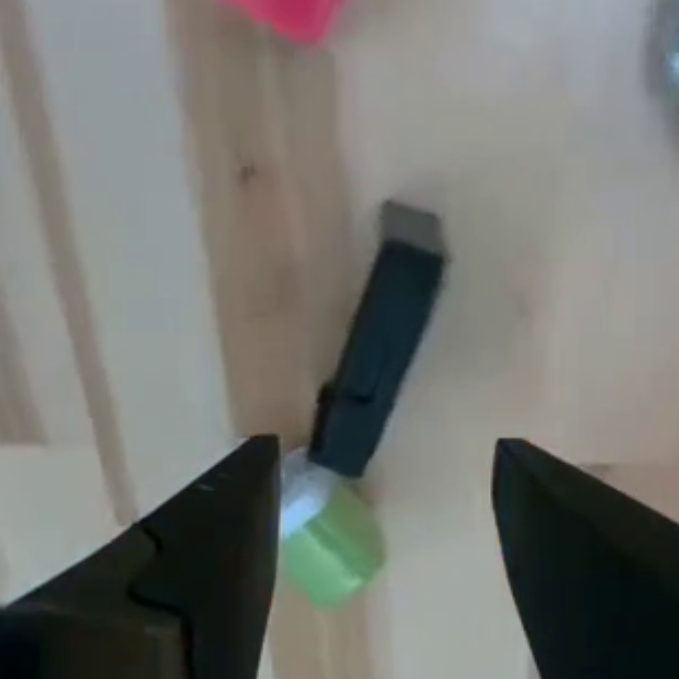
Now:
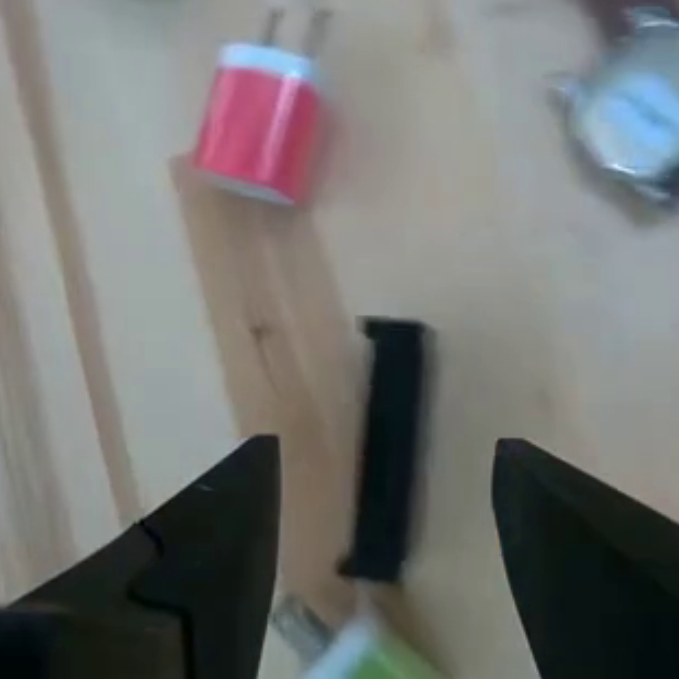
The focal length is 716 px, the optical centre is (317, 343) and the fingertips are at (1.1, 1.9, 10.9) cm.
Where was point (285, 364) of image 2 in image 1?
[272, 211]
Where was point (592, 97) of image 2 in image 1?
out of view
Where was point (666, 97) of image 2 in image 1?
out of view
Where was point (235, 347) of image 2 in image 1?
[215, 184]
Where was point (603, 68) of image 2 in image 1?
out of view
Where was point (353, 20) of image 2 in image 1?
out of view
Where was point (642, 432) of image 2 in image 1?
[601, 351]
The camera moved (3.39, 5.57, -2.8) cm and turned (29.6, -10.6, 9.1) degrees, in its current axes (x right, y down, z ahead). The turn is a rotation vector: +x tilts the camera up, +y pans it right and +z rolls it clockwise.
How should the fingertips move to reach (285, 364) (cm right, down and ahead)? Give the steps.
In image 1: (272, 211)
Lens distortion: small
Without the rotation = (272, 211) rotated by (-29.6, 10.6, -9.1) degrees = (418, 590)
Shift in y = 590 - 364 = 226 px
Pixels from centre = 590 - 343 = 247 px
Depth = (focal length * move down - pixels from centre * move ahead) / shift = (716 * 5.57 - 247 * (-2.8)) / 226 = (3988.12 - (-691.6)) / 226 = 4679.72 / 226 = 20.7 cm
Right of the camera = (x - centre x) * depth / focal length = (285 - 317) * 20.7 / 716 = -0.9 cm
Down from the camera = (y - centre y) * depth / focal length = (364 - 343) * 20.7 / 716 = 0.6 cm
From the fingertips = (right, down, depth) - fingertips = (-0.9, 0.6, 20.7) - (1.1, 1.9, 10.9) = (-2.0, -1.3, 9.8) cm
Between the fingers? no
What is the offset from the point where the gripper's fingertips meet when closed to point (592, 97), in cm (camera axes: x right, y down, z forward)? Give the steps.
In image 1: out of view, so can't triangulate
Estimated depth: about 18.4 cm
Right of the camera = (x - centre x) * depth / focal length = (592 - 317) * 18.4 / 716 = 7.1 cm
Down from the camera = (y - centre y) * depth / focal length = (97 - 343) * 18.4 / 716 = -6.3 cm
From the fingertips = (right, down, depth) - fingertips = (7.1, -6.3, 18.4) - (1.1, 1.9, 10.9) = (6.0, -8.2, 7.5) cm
Between the fingers? no
